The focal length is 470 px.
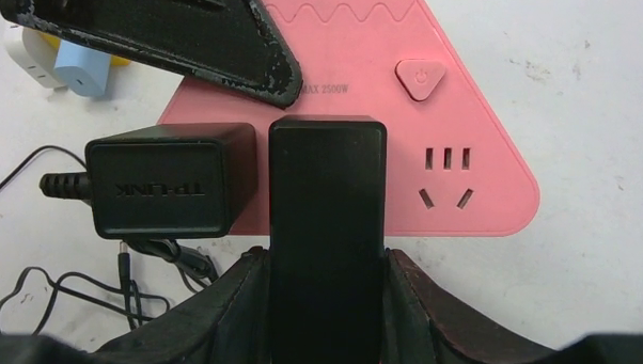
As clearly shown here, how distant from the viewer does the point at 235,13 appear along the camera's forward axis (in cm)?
14.6

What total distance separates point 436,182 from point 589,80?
0.991ft

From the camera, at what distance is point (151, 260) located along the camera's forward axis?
1.156ft

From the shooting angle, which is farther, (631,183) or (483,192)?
(631,183)

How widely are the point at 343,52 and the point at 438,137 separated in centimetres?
4.2

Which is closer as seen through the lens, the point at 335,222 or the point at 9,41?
the point at 335,222

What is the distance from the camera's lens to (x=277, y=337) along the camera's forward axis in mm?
121

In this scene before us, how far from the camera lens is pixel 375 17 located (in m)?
0.150

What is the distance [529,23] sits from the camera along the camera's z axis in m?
0.417

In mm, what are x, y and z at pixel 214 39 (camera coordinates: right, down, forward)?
(-33, -45, 148)

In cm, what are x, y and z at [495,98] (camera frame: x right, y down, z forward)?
(14.5, -7.0, 38.3)

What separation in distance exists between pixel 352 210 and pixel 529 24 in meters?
0.379

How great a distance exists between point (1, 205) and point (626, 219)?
492mm

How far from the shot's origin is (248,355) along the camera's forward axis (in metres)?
0.098

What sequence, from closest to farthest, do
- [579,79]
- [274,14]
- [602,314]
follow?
[274,14] → [602,314] → [579,79]

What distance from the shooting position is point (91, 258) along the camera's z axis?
14.15 inches

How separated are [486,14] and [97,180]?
0.403 m

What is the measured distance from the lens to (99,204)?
12.1cm

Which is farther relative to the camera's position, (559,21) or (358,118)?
(559,21)

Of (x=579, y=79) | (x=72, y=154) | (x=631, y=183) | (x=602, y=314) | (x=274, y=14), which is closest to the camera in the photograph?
(x=274, y=14)

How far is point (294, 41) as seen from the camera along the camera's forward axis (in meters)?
0.154

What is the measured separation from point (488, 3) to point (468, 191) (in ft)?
1.123

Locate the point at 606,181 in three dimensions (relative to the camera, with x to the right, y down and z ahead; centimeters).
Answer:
(21.3, -0.1, 33.7)
